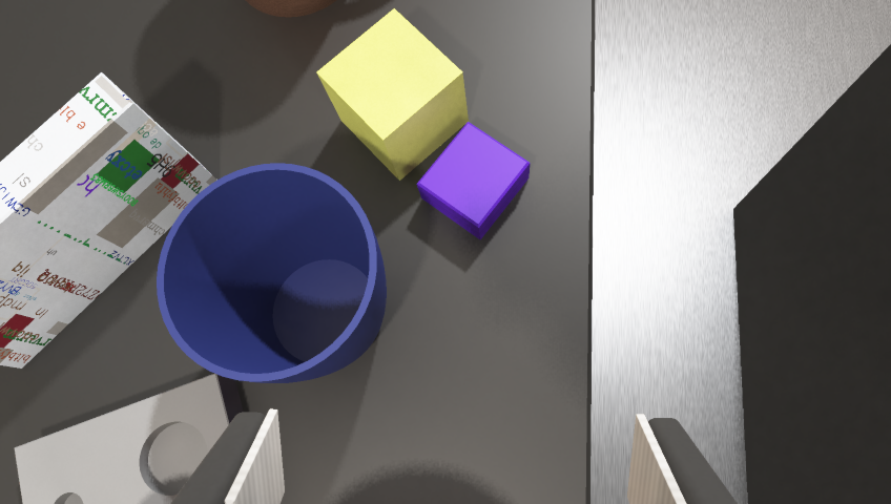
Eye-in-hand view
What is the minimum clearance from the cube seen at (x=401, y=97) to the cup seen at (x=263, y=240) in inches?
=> 1.4
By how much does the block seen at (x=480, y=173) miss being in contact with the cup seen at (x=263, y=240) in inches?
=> 1.4
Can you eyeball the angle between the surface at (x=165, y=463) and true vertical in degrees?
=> 90
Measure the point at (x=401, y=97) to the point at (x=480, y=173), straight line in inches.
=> 1.8
